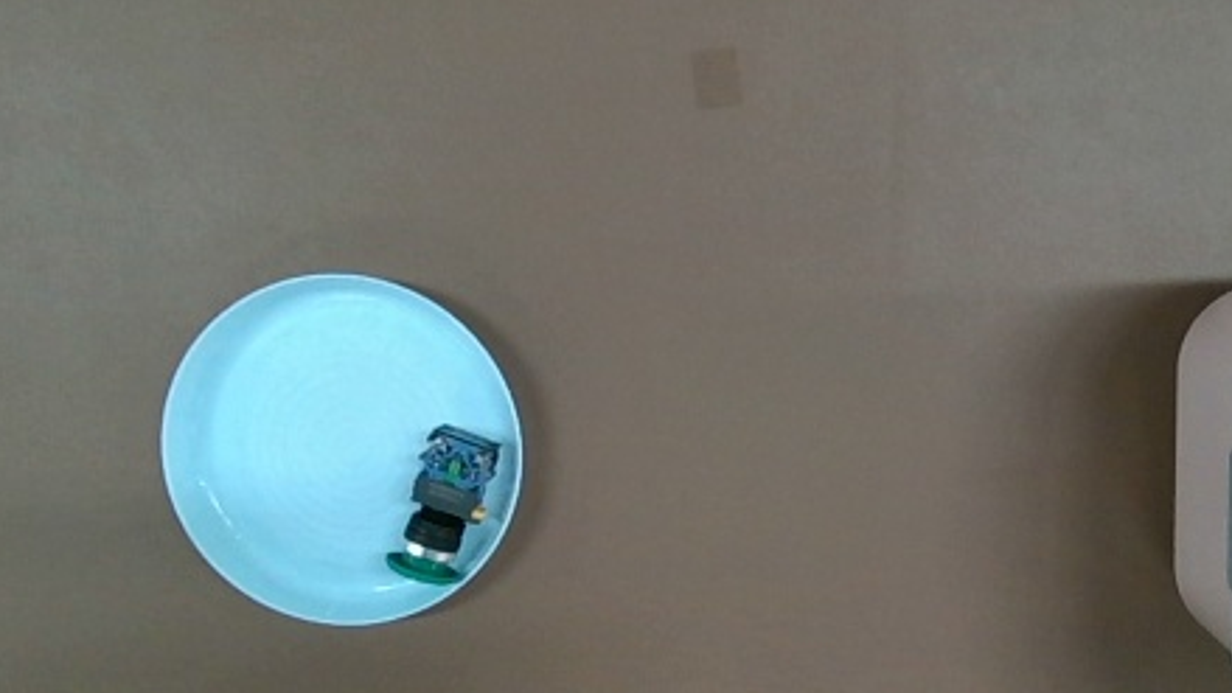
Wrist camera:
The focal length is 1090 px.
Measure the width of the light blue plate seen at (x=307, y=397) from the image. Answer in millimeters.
185
